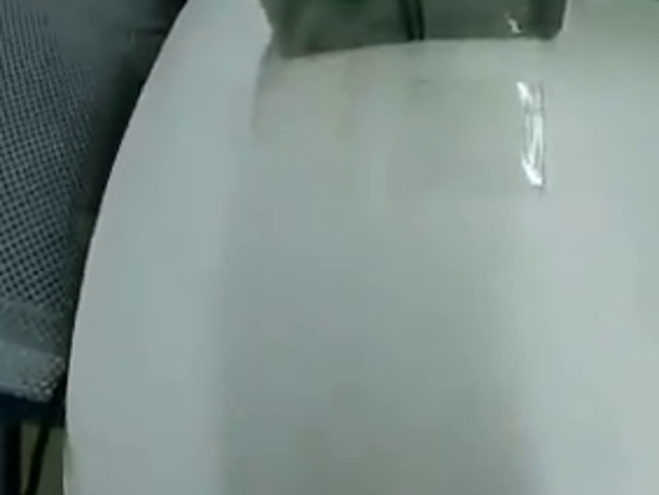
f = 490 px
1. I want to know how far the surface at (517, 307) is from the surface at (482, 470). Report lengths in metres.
0.046 metres
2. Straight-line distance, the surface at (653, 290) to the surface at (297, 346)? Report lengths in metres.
0.105 metres
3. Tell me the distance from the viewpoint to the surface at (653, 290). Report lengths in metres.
0.118 metres
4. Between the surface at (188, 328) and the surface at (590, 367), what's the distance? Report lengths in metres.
0.124 metres
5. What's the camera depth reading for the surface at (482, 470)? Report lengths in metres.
0.112 metres
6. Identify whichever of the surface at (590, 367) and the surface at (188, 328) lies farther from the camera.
the surface at (188, 328)
